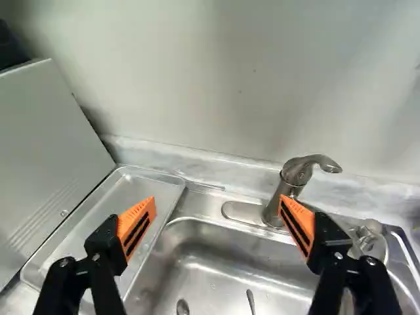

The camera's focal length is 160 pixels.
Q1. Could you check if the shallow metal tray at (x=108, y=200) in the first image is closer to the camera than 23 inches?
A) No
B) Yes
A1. B

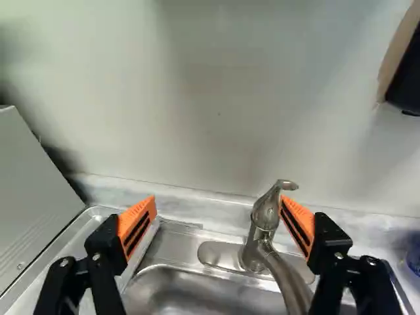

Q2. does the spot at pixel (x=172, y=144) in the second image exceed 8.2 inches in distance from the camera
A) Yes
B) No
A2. A

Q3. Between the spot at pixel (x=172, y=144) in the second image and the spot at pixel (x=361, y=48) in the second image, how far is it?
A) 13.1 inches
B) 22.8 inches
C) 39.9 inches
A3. A

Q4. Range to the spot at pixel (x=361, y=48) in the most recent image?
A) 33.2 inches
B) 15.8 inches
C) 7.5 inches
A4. C

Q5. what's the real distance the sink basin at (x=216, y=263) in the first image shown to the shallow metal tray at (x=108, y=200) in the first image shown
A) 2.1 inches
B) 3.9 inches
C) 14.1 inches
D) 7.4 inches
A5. C

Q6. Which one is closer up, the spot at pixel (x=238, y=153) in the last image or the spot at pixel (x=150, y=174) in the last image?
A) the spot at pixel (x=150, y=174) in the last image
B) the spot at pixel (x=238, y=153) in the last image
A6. B

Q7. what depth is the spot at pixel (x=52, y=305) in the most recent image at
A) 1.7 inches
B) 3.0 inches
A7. B

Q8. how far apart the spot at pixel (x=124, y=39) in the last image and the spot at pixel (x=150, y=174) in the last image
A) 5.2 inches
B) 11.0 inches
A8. B

